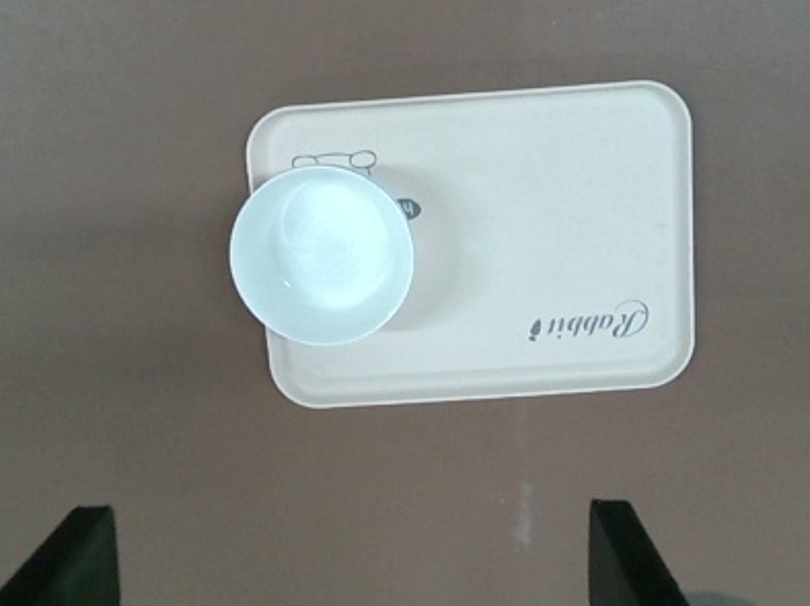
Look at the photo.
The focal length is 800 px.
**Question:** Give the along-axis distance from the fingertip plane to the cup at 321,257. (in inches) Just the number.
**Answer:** 15.4

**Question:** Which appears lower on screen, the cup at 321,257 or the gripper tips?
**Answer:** the gripper tips

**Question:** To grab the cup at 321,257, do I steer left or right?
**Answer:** left

